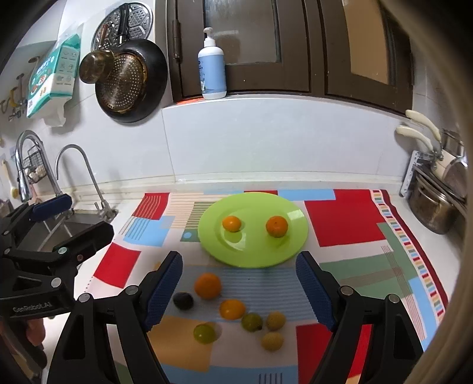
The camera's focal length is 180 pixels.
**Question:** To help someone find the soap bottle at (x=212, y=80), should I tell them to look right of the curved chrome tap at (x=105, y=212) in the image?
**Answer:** yes

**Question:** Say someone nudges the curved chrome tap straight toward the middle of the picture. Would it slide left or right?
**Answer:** right

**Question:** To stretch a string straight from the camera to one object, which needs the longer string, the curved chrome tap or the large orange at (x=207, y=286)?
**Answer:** the curved chrome tap

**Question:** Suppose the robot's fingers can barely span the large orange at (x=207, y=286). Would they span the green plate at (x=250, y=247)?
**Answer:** no

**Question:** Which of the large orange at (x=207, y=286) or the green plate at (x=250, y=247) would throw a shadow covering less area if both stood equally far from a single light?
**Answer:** the large orange

